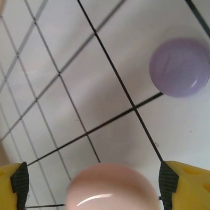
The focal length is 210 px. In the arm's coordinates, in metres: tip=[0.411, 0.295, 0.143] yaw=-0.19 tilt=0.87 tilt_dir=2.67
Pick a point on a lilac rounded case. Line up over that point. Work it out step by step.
Lilac rounded case: pixel (179, 66)
Where the gripper would land: (208, 109)
Offset right in the image ≈ -0.017 m
Offset up in the image ≈ 0.035 m
Image right, in the arm's axes = (cos(yaw), sin(yaw)) = (cos(-0.19), sin(-0.19)) = (0.982, -0.189)
Image up, in the arm's axes = (-sin(yaw), cos(yaw)) = (0.189, 0.982)
Move = offset right × image right + offset up × image up = -0.017 × (0.982, -0.189) + 0.035 × (0.189, 0.982) = (-0.010, 0.038) m
Goal = tip + move = (0.411, 0.295) + (-0.010, 0.038) = (0.401, 0.333) m
Distance to move = √((-0.010)² + 0.038²) = 0.039 m
Lined up already (within 0.02 m)? 0.039 ≥ 0.02, so no
